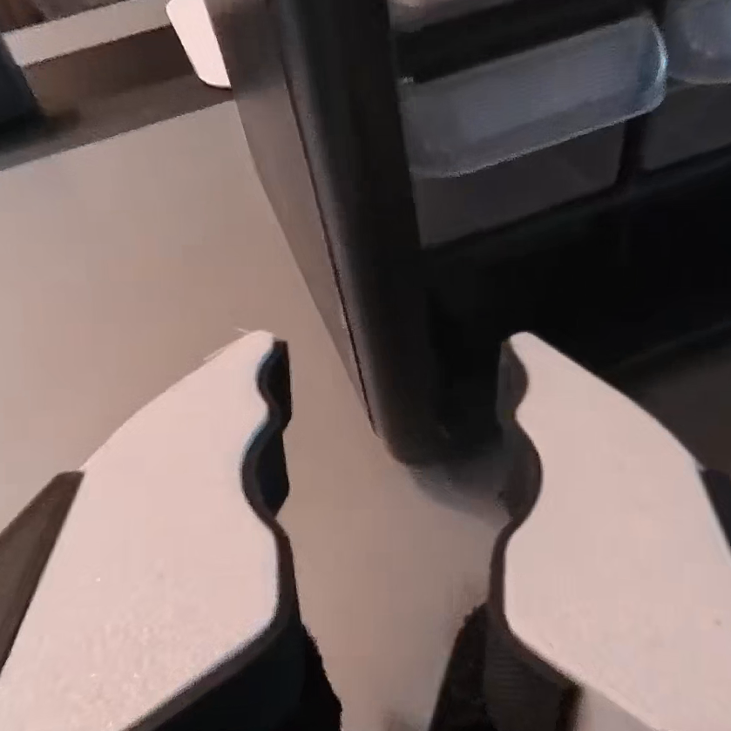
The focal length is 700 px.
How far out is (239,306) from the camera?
263 mm

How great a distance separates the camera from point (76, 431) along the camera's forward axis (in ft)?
0.764

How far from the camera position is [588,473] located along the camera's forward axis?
9.0 centimetres

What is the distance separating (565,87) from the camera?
0.430ft

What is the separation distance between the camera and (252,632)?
0.230 ft

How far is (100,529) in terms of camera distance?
84 millimetres

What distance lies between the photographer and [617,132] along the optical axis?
0.155 metres

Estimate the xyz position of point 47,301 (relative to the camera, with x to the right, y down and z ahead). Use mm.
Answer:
(-124, -25, 284)

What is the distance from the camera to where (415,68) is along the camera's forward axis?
5.05 inches

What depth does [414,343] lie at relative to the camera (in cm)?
17.2
